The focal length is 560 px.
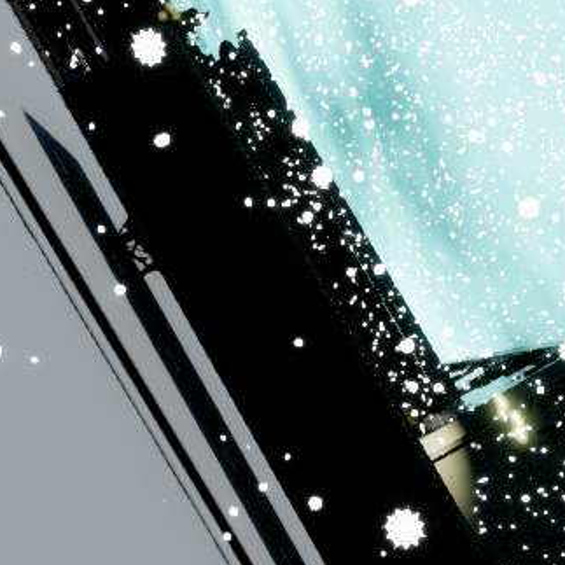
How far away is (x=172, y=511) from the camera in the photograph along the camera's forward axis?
791 centimetres

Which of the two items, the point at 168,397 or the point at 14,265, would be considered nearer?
the point at 14,265

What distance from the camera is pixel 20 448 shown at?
5373 millimetres

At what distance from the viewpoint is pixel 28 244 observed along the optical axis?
9.15 meters

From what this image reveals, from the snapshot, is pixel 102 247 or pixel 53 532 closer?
pixel 53 532

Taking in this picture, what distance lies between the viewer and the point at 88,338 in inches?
357

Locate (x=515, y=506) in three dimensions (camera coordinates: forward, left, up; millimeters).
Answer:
(28710, -12810, -12363)

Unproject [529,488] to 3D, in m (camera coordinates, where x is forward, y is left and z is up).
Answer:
(28.83, -13.58, -11.40)

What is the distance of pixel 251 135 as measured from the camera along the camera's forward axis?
44397mm

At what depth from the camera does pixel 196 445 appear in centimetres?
1018

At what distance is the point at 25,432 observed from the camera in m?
5.64

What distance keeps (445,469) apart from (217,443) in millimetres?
21580

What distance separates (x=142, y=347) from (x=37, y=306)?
117 inches

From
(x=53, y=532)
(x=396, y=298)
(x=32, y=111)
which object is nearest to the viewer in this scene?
(x=53, y=532)

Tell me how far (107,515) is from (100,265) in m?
6.26

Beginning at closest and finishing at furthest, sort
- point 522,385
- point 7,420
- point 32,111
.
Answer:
point 7,420, point 32,111, point 522,385

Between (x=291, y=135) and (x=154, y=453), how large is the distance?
125 feet

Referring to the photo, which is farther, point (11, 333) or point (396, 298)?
point (396, 298)

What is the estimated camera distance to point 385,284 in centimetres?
4057

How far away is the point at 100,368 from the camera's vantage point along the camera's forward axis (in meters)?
8.75

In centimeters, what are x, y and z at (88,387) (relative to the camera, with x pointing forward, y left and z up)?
(786, 274, -153)

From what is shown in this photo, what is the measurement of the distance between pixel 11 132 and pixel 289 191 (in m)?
32.7

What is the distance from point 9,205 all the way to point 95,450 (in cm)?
461
